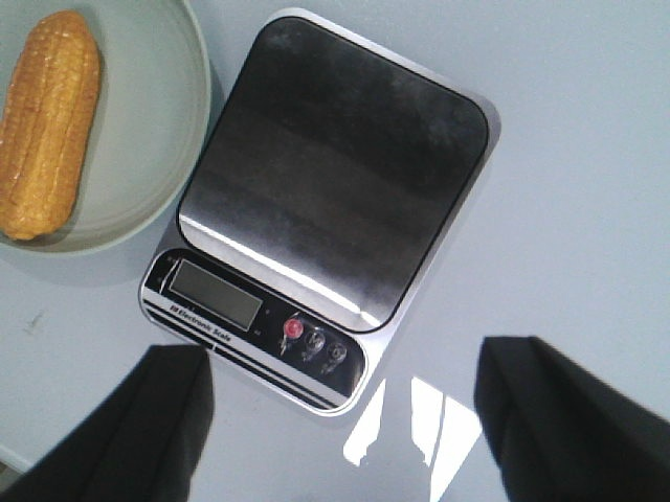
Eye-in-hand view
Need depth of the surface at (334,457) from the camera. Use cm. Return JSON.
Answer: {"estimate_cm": 33}
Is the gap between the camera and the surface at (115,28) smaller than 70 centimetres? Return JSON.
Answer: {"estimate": true}
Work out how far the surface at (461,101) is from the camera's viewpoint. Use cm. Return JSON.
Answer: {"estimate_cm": 27}
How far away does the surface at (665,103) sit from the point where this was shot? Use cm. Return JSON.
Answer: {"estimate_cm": 30}
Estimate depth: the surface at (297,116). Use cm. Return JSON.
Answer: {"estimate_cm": 28}
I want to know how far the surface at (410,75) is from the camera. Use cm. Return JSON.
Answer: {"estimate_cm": 27}
